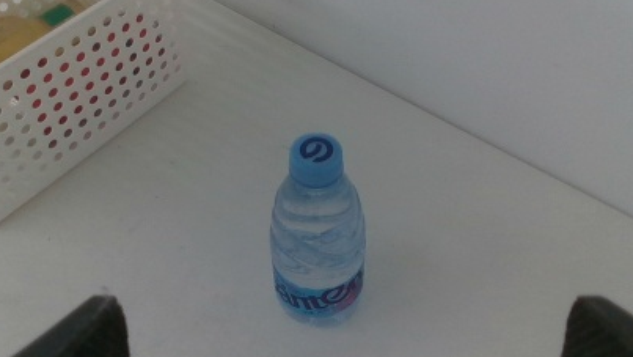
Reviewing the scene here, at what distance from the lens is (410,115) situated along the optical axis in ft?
2.130

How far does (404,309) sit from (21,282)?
0.285 metres

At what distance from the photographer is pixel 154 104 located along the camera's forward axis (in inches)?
25.62

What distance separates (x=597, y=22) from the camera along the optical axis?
0.488 metres

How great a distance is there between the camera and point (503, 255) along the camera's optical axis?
1.812 ft

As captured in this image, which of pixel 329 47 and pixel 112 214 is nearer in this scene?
pixel 112 214

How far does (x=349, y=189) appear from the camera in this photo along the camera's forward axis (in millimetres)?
424

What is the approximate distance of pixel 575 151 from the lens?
0.574 meters

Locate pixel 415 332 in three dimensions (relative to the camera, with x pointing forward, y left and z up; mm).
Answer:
(509, -70, -109)

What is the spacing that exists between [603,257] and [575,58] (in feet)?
0.505

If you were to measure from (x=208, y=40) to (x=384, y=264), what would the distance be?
12.34 inches

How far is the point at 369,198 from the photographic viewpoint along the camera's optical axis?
1.925 ft

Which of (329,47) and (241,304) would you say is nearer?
(241,304)

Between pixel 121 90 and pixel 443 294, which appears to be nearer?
pixel 443 294

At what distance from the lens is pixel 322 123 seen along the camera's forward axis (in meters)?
0.642

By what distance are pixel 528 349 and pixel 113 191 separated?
34.4 centimetres

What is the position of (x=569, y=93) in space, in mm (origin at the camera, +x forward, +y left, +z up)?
(541, -191, 64)

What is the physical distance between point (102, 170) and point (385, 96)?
265mm

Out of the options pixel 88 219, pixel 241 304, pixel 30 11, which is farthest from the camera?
pixel 30 11

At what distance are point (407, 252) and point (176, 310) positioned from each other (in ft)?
0.591

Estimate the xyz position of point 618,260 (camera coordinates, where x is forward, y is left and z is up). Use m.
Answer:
(0.551, -0.229, -0.062)

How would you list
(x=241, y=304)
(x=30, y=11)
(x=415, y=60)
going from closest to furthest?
(x=241, y=304), (x=415, y=60), (x=30, y=11)

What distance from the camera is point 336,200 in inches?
16.24
